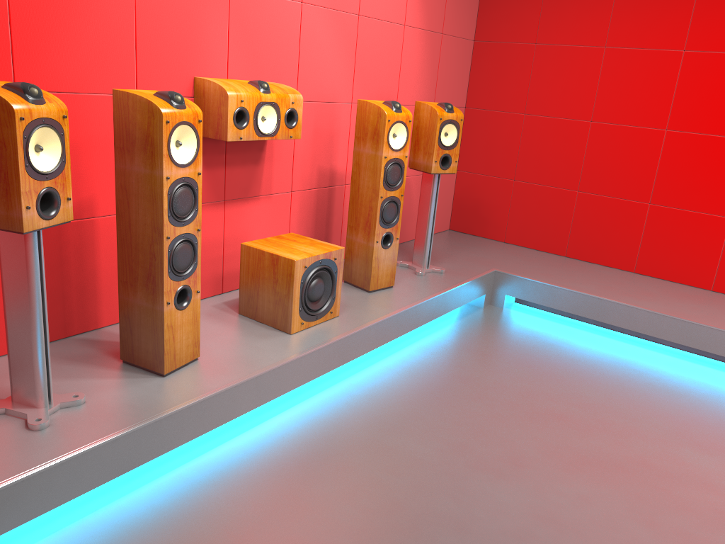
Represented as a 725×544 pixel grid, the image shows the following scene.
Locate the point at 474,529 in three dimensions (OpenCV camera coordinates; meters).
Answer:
(0.38, 0.86, 2.10)

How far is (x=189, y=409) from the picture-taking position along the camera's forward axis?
2227mm

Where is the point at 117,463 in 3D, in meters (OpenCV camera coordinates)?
(-0.79, 0.62, 2.02)

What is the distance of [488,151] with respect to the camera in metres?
4.95

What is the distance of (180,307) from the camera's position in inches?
94.0

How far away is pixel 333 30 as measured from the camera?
352 centimetres

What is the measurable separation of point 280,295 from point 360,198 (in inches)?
34.5

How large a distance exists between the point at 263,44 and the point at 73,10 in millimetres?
997

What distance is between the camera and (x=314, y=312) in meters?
3.00

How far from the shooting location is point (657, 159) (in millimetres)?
4244

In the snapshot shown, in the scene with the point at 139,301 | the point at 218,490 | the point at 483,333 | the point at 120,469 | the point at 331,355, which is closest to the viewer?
the point at 120,469

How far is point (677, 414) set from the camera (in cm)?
302

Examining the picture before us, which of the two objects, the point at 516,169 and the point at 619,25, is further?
the point at 516,169

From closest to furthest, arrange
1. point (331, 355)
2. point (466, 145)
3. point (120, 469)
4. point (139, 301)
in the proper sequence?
point (120, 469) < point (139, 301) < point (331, 355) < point (466, 145)

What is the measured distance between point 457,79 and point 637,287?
2.01 m

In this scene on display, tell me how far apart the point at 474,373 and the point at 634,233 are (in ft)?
6.39

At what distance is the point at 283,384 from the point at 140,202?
94 centimetres

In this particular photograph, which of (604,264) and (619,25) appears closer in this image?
(619,25)

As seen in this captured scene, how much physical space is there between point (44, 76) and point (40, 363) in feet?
3.49

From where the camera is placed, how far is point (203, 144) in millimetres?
2984

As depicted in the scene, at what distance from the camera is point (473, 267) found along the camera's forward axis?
4.25 metres

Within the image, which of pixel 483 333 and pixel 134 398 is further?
pixel 483 333

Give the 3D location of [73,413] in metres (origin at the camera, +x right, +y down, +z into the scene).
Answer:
(-0.97, 0.47, 2.10)
